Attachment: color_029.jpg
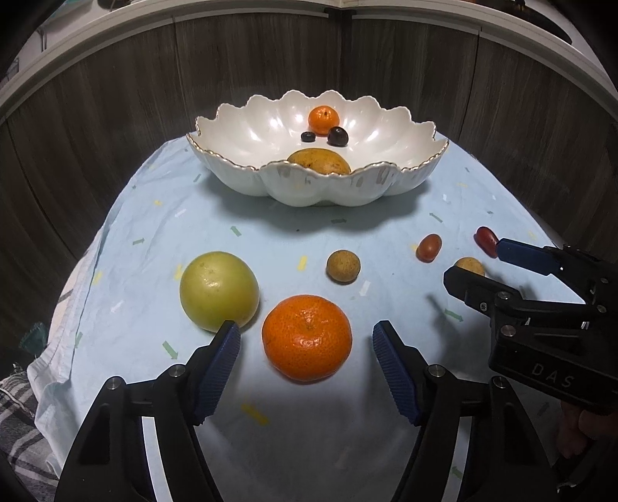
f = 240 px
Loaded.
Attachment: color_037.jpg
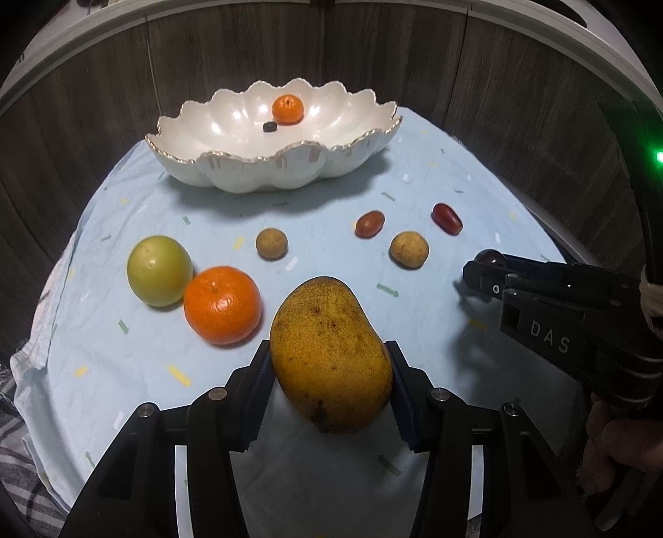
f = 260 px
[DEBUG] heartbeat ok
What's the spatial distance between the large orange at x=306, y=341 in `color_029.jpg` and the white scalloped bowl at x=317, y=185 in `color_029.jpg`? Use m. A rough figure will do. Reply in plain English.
The large orange at x=306, y=341 in `color_029.jpg` and the white scalloped bowl at x=317, y=185 in `color_029.jpg` are 0.10m apart.
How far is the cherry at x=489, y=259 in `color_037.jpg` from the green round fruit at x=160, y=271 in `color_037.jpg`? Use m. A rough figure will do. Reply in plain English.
Between the cherry at x=489, y=259 in `color_037.jpg` and the green round fruit at x=160, y=271 in `color_037.jpg`, the distance is 0.21m.
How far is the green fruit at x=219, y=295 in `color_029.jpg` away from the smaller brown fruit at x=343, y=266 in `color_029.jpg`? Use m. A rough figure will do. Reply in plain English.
Measured in 3D, the distance from the green fruit at x=219, y=295 in `color_029.jpg` to the smaller brown fruit at x=343, y=266 in `color_029.jpg` is 0.08m.
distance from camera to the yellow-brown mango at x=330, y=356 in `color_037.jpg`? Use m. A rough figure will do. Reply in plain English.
The distance between the lens and the yellow-brown mango at x=330, y=356 in `color_037.jpg` is 0.09m.
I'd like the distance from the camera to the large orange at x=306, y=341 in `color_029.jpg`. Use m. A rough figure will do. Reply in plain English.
The large orange at x=306, y=341 in `color_029.jpg` is at a depth of 0.10m.
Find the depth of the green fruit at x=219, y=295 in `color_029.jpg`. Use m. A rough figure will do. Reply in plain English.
The image puts the green fruit at x=219, y=295 in `color_029.jpg` at a depth of 0.11m.
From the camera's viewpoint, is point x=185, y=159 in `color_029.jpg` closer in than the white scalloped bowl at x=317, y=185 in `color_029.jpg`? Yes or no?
no
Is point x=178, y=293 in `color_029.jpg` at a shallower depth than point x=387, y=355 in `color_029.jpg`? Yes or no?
no
